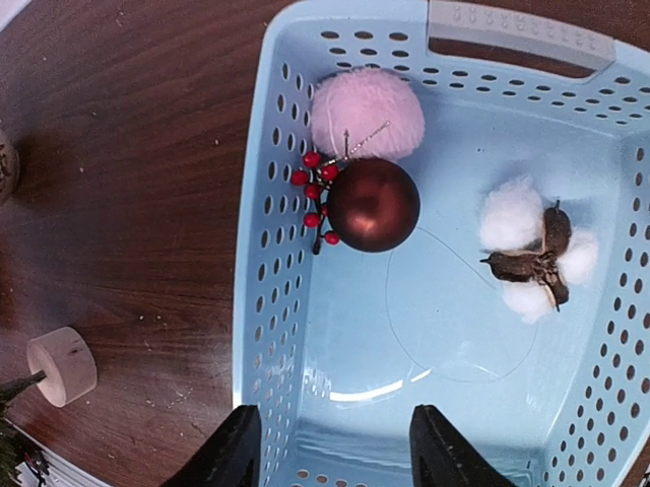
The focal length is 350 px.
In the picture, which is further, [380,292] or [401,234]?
[380,292]

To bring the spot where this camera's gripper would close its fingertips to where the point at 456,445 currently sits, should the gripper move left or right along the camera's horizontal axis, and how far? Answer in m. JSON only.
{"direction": "right", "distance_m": 0.028}

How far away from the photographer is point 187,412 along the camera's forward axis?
0.866 feet

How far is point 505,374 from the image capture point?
19.4 centimetres

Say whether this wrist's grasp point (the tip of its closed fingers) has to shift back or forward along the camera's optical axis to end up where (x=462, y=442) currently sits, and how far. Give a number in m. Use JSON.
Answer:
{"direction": "back", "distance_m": 0.024}

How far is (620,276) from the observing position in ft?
0.515

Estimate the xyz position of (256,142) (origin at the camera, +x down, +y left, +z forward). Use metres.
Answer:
(-0.039, 0.029, 0.130)

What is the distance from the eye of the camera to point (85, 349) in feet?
0.937

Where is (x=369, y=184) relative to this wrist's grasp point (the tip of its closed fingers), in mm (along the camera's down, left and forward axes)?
(-81, -17, 67)

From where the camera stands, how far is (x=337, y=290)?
0.701 ft

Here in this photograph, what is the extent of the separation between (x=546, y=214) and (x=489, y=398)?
12.5 cm

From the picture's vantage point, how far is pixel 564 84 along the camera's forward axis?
128 mm

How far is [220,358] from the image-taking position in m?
0.246

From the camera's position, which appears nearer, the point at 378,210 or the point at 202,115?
the point at 378,210

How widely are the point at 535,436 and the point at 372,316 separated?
0.158m

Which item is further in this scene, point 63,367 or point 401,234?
point 63,367

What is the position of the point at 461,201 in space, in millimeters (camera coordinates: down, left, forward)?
(-23, -76, 190)

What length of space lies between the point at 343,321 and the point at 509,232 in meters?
0.114

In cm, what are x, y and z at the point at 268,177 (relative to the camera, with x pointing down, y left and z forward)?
(-2.7, 2.6, 14.3)

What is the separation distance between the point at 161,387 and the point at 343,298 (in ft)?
0.637

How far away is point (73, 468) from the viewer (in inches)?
14.06

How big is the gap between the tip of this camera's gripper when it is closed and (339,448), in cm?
16.8

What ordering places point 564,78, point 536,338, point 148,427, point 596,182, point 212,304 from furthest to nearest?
point 148,427 > point 212,304 > point 536,338 > point 596,182 > point 564,78

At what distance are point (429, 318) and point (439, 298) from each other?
0.014 metres

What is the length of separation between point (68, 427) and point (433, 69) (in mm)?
571

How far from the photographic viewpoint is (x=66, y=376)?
0.252 metres

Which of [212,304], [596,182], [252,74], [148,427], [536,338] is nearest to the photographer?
[596,182]
